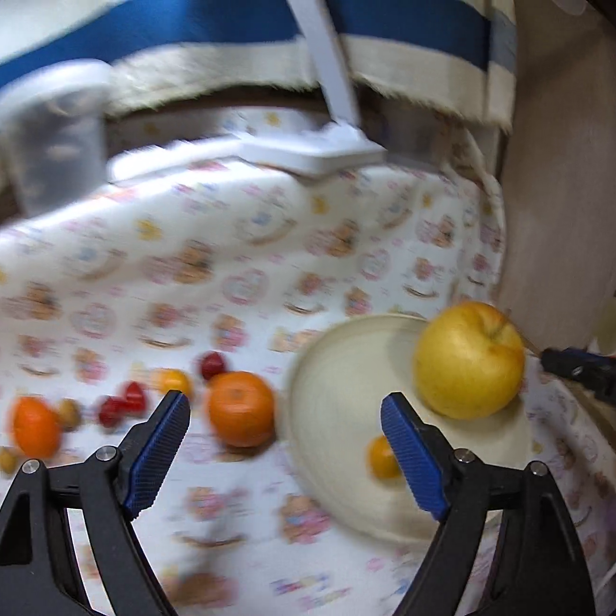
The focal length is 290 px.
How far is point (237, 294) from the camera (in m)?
0.24
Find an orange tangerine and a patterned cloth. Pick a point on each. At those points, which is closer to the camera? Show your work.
Orange tangerine: pixel (240, 408), depth ≈ 16.7 cm
Patterned cloth: pixel (237, 266), depth ≈ 22.8 cm
Comparison: 16.7 < 22.8
Closer: orange tangerine
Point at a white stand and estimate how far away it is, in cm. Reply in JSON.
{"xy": [332, 142], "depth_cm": 21.3}
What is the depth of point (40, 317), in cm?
17.7
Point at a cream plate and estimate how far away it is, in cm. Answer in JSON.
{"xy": [332, 379], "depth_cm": 22.4}
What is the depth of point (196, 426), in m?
0.20
